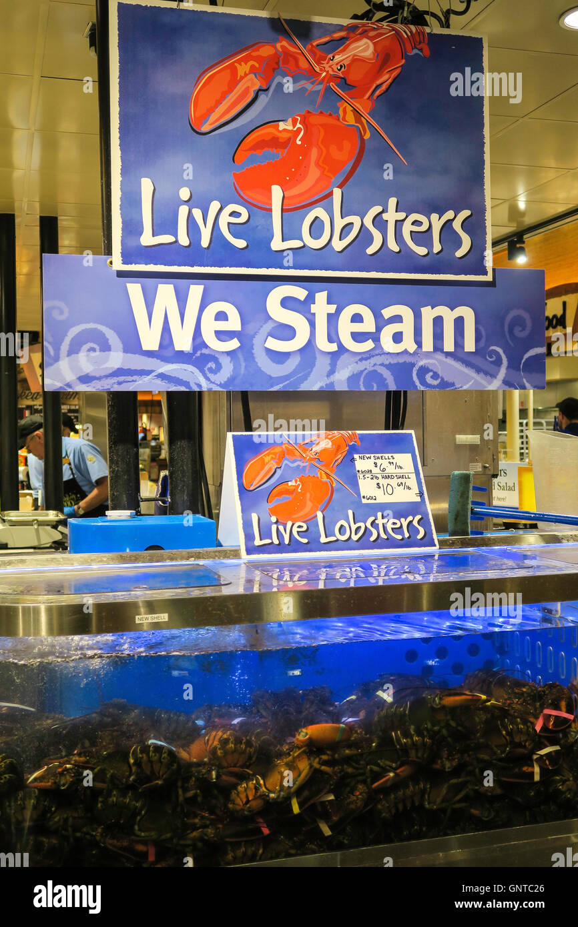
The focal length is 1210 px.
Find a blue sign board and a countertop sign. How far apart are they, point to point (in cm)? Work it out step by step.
Blue sign board: pixel (289, 332), depth ≈ 263.4 cm
Countertop sign: pixel (324, 494), depth ≈ 261.8 cm
Difference across the image ≈ 36.1 cm
Depth difference = 263.4 - 261.8 = 1.6 cm
Straight-line distance = √(difference across the image² + depth difference²) = √(36.1² + 1.6²) = 36.1 cm
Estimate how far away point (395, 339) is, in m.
2.692
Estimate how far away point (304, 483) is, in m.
2.615
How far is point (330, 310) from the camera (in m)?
2.650
